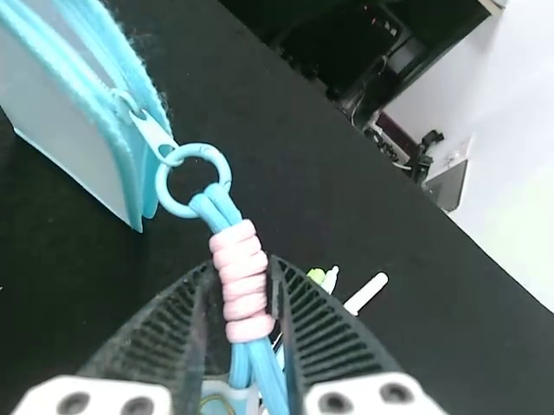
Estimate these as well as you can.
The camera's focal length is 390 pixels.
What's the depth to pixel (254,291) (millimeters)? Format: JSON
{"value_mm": 125}
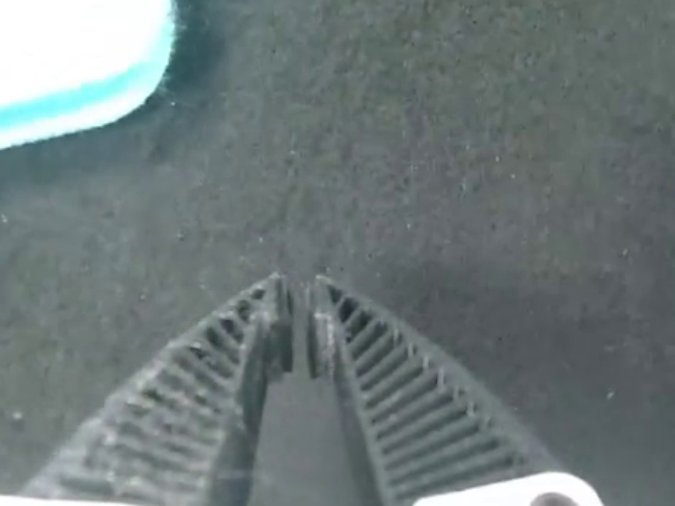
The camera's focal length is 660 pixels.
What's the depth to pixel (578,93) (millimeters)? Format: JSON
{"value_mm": 190}
